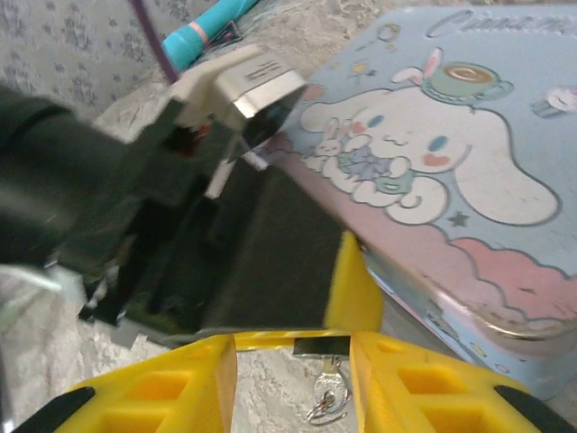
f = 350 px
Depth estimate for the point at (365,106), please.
About 16.6 cm.
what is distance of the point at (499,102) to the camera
About 13.5 cm.
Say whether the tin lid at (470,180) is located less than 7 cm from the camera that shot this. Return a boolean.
False
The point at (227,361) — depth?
About 8.3 cm.
